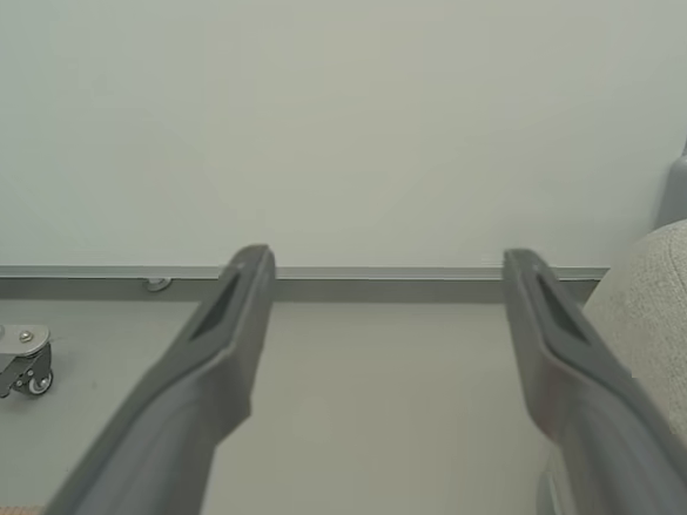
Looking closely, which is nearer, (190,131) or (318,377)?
(190,131)

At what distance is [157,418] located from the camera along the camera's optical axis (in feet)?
0.248

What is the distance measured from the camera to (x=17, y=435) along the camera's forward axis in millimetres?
671

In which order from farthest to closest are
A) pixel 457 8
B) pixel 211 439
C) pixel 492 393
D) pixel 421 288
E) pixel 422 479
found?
pixel 421 288 > pixel 492 393 > pixel 422 479 > pixel 457 8 > pixel 211 439

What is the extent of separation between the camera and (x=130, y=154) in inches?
25.87

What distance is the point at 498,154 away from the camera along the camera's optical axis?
2.006 ft

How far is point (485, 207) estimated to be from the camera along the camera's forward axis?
25.82 inches

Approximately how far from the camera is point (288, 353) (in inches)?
28.85

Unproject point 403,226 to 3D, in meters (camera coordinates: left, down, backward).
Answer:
(-0.072, -0.036, -0.685)

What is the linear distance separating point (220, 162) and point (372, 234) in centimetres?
19.7

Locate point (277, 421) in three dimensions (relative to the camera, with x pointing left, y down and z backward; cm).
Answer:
(7.2, 18.2, -65.6)

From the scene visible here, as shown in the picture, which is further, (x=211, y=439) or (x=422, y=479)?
(x=422, y=479)

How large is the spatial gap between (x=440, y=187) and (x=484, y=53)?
0.159 meters

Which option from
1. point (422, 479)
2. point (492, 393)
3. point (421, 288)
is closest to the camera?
point (422, 479)

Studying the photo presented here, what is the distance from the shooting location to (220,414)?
0.284 feet

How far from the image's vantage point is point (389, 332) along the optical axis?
747 mm

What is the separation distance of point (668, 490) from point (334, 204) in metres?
0.621

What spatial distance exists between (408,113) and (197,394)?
54.6 centimetres

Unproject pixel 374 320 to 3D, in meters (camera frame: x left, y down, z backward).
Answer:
(-0.042, 0.083, -0.766)

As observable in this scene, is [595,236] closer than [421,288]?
Yes

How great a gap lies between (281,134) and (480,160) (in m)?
0.220

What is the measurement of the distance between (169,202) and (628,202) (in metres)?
0.534

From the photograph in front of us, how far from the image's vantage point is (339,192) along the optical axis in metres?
0.663
